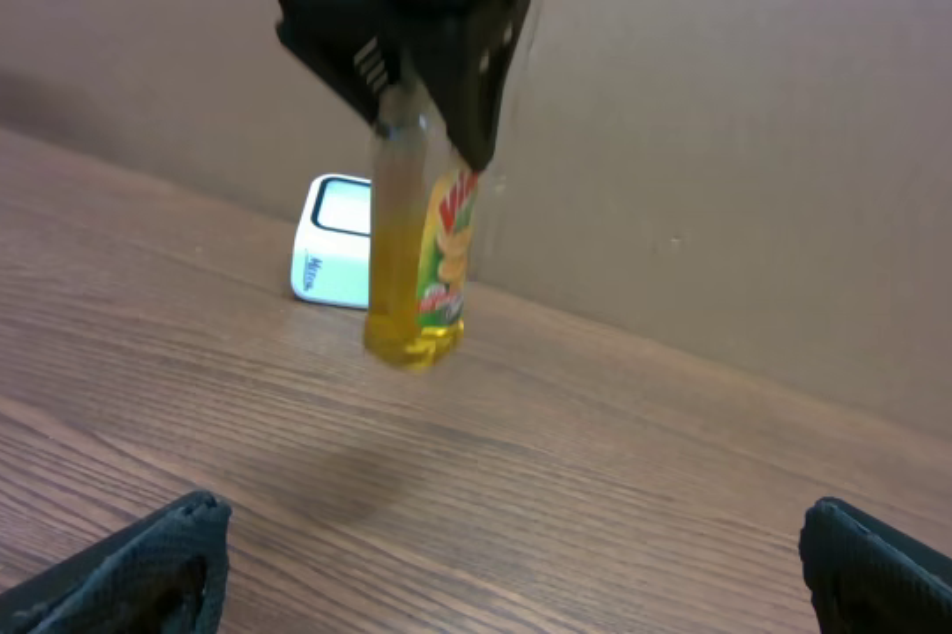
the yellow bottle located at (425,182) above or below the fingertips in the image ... above
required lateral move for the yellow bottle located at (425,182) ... left
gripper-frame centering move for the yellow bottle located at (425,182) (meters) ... 0.045 to the left / 0.022 up
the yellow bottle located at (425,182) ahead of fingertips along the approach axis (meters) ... 0.171
